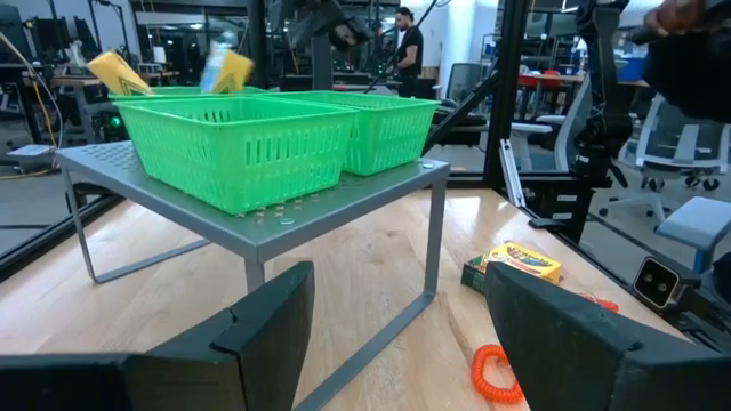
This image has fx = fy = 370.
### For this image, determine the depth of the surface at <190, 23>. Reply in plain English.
Somewhere near 3.88 meters.

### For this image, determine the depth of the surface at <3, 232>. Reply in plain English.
Somewhere near 2.42 meters.

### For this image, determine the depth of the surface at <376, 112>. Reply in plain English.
Somewhere near 0.28 meters.

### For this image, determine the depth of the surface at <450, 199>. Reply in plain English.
Somewhere near 0.73 meters.

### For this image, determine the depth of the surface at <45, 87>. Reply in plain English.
Somewhere near 3.46 meters.

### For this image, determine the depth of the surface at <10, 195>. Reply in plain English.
Somewhere near 3.04 meters.

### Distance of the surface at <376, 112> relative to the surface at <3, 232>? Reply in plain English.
3.24 meters or so.

